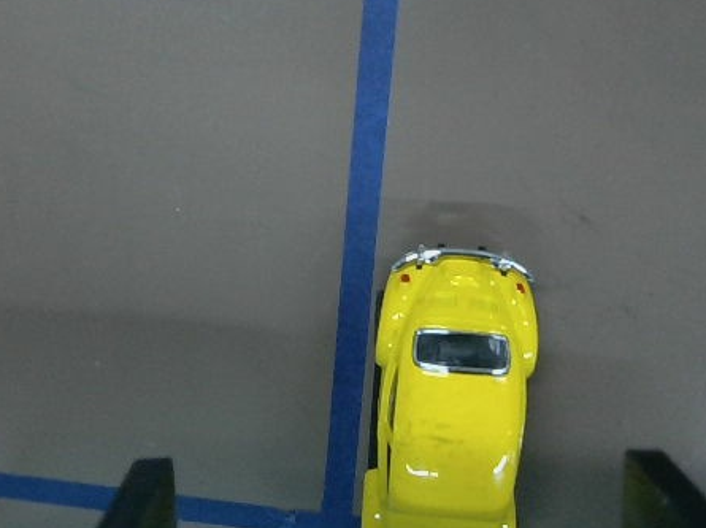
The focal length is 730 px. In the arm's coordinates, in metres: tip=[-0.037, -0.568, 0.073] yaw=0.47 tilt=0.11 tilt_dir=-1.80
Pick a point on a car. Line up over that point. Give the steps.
Car: at (457, 314)
Going straight down, the gripper lands at: (395, 399)
Offset right in the image ≈ 0.017 m
Offset up in the image ≈ 0.020 m
Image right, in the arm's axes = (cos(yaw), sin(yaw)) = (cos(0.47), sin(0.47)) = (0.892, 0.453)
Image up, in the arm's axes = (-sin(yaw), cos(yaw)) = (-0.453, 0.892)
Move = offset right · image right + offset up · image up = 0.017 · (0.892, 0.453) + 0.020 · (-0.453, 0.892) = (0.006, 0.026) m
Goal = tip + move = (-0.037, -0.568) + (0.006, 0.026) = (-0.031, -0.542) m
Length of the move = √(0.006² + 0.026²) = 0.027 m
Lined up to begin with (within 0.02 m)? 0.027 ≥ 0.02, so no
